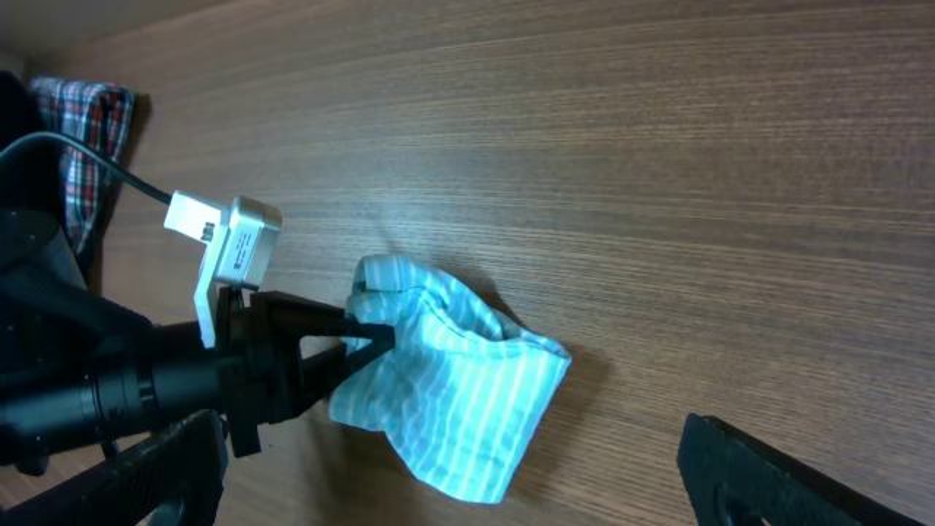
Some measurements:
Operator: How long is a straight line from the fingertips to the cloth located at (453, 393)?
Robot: 7.2 inches
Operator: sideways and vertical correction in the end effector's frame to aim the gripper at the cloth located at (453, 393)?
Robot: left 0.2 inches, down 4.4 inches
